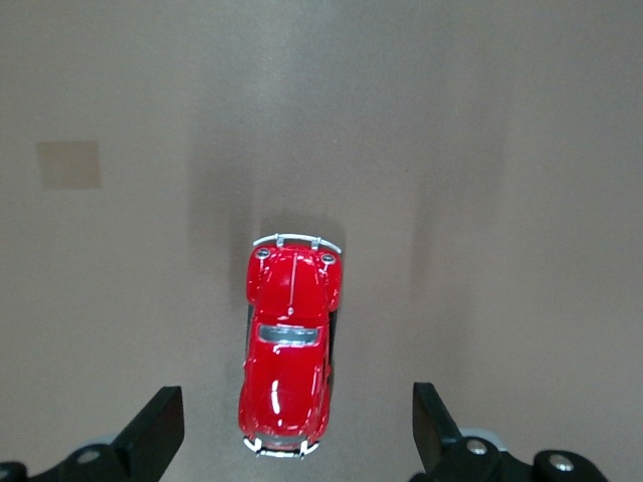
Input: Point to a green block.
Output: green block not visible
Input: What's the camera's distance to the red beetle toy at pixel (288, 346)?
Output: roughly 6.8 inches
